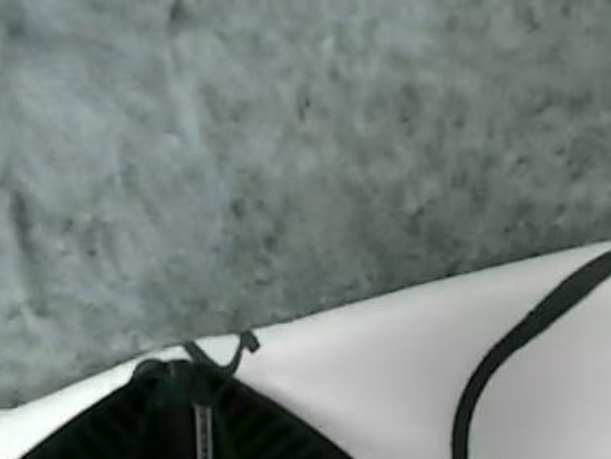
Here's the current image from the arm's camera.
- distance from camera to the spot at (211, 152): 116 millimeters.
- the spot at (340, 31)–the spot at (502, 436) distance: 71 millimeters.
- distance between the spot at (280, 234) and the spot at (175, 226): 17 millimeters.
- depth to the spot at (280, 234): 121 millimeters.
